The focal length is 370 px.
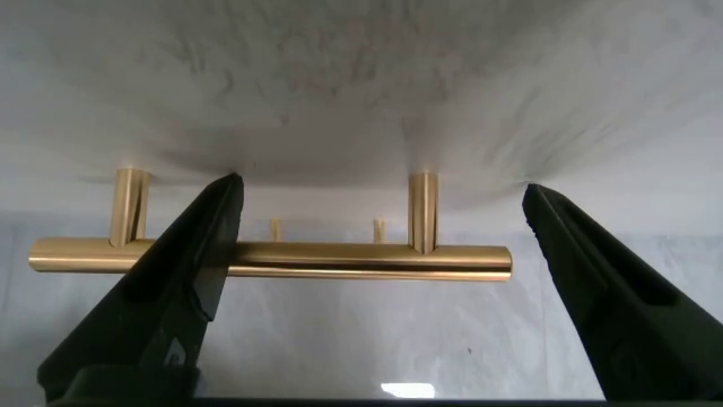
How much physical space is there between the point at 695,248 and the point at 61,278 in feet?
2.895

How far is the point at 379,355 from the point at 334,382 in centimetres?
7.2

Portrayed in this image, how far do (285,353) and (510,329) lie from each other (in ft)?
1.038

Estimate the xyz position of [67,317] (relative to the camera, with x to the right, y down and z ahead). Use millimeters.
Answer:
(-403, 158, 508)

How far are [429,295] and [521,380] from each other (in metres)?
0.172

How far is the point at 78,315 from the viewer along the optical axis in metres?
0.507

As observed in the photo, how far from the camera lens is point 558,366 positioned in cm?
51.0

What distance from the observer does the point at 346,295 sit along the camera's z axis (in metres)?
0.518

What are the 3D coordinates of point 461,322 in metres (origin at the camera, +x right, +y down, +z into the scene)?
(0.144, 0.168, 0.517)

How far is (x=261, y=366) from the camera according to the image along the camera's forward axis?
20.17 inches

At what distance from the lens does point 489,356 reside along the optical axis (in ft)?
1.686

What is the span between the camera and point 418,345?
0.515 meters

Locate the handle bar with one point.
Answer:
(339, 260)

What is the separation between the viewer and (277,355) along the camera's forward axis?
51.3 centimetres

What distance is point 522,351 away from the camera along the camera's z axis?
1.688ft
